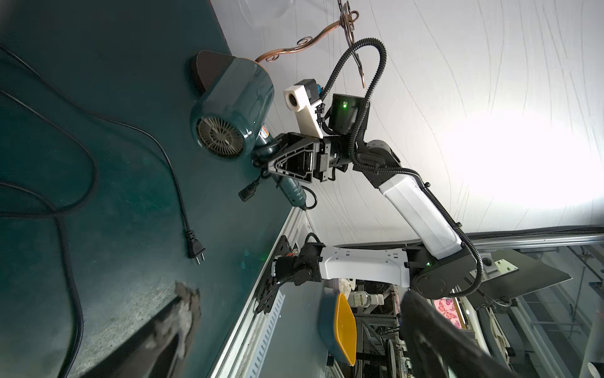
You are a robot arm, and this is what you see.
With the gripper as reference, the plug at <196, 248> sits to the left.
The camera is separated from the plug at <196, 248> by 38cm.
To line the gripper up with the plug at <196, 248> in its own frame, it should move 18cm left and 18cm down.
